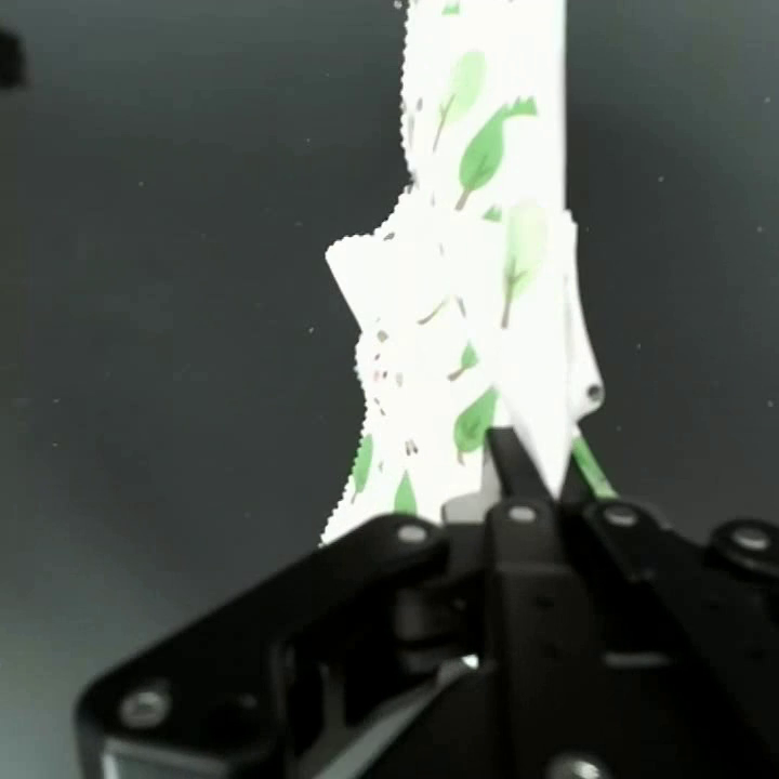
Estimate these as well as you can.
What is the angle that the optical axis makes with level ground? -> 65 degrees.
